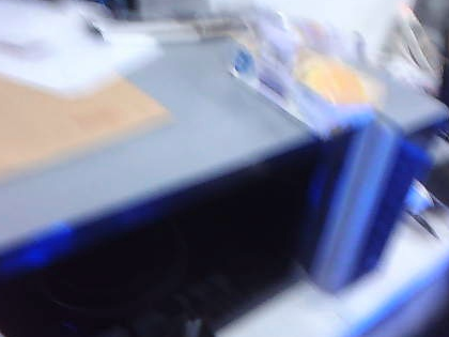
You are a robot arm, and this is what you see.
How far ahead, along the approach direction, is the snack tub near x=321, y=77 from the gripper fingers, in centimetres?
30.7
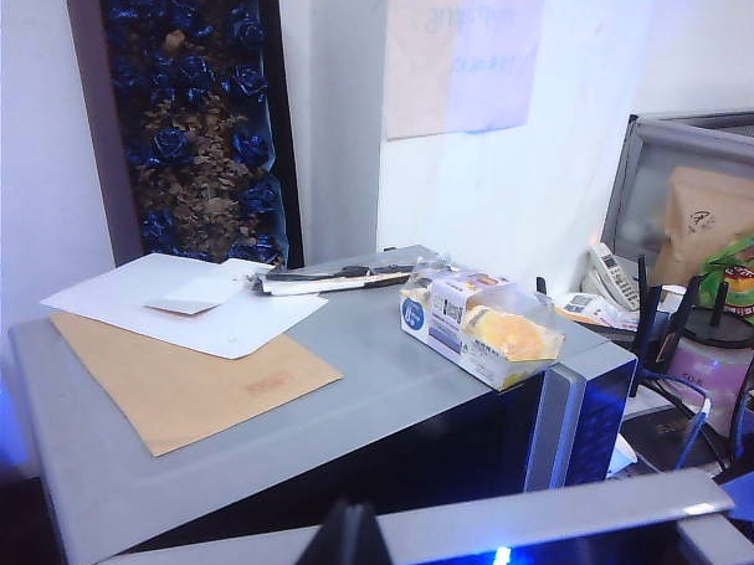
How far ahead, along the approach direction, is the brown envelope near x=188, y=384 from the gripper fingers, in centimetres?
26.0
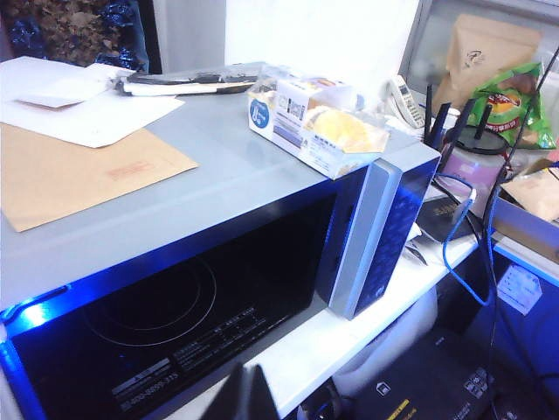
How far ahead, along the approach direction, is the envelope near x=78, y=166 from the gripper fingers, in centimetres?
23.1
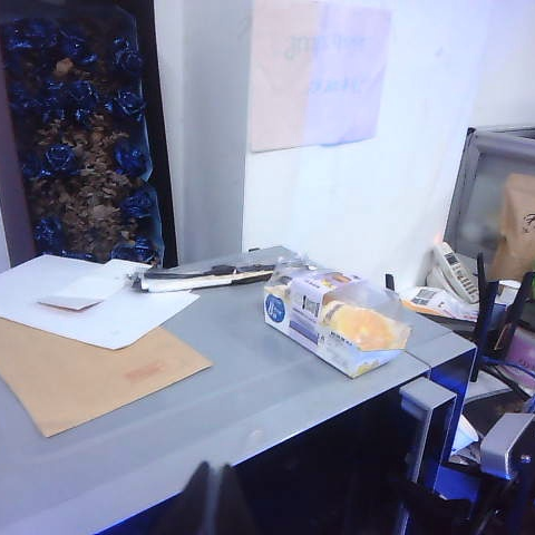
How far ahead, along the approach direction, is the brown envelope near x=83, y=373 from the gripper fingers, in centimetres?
25.5
